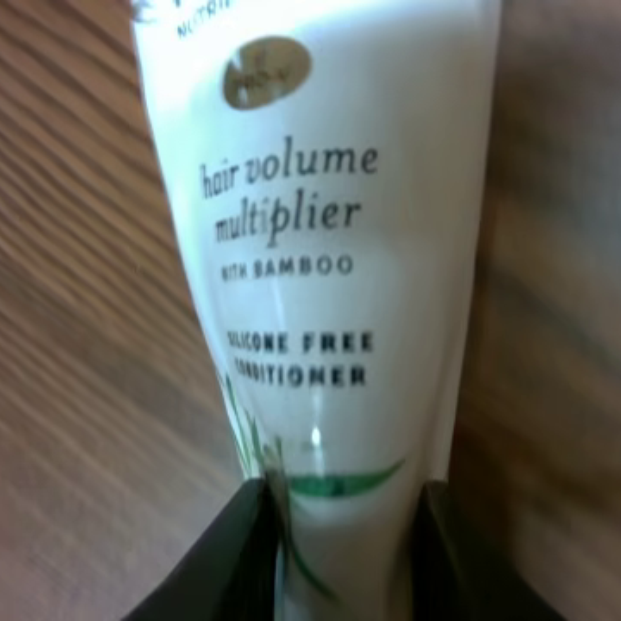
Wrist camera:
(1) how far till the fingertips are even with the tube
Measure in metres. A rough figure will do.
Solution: The gripper's remaining advance to be level with the tube is 0.02 meters.
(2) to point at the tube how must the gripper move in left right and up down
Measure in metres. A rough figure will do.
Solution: The end effector points straight at the tube after shifting 0.00 meters left and 0.06 meters up.
